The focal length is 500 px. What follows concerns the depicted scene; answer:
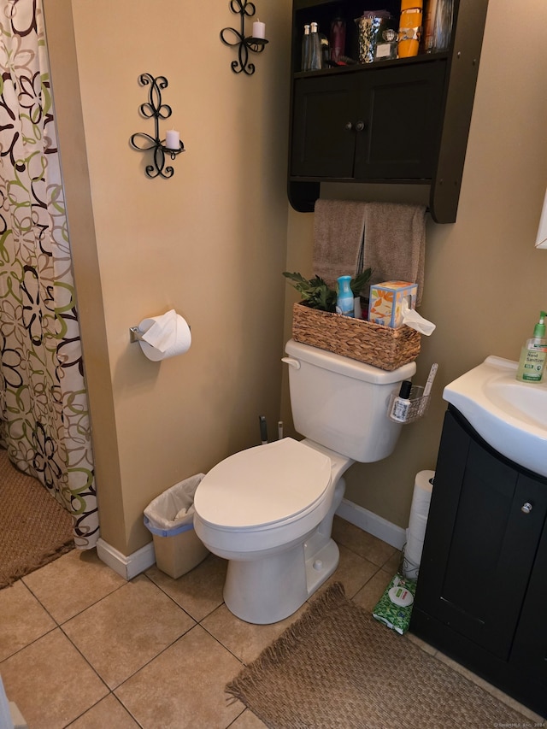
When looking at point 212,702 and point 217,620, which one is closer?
point 212,702

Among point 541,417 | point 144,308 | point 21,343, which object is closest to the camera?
point 541,417

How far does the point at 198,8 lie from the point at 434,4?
0.67 m

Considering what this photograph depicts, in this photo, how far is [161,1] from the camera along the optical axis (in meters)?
1.39

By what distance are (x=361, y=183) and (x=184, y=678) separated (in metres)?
1.66

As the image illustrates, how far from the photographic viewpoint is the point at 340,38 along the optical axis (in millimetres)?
1554

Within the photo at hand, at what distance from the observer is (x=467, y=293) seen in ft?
5.24

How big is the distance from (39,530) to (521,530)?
5.81 feet

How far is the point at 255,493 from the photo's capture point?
5.06 feet

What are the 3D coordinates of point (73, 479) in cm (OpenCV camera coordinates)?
(-70, 41, 176)

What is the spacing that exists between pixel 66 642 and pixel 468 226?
1.81 m

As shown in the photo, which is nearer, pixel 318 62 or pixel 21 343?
pixel 318 62

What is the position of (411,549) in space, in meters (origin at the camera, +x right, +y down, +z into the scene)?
(0.49, 0.65, 1.77)

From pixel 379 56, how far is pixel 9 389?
197 cm

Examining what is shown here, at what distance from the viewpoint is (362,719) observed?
1.39 metres

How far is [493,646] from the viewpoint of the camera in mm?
1442

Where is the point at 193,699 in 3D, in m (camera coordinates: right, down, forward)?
(-0.23, 0.95, 1.42)

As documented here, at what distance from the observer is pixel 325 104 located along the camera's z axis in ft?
5.18

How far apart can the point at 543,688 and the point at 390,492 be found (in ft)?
2.55

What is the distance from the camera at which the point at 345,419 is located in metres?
1.71

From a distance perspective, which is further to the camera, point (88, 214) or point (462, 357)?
point (462, 357)

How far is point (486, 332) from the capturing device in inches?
62.3

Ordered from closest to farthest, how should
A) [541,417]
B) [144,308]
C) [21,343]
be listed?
[541,417], [144,308], [21,343]
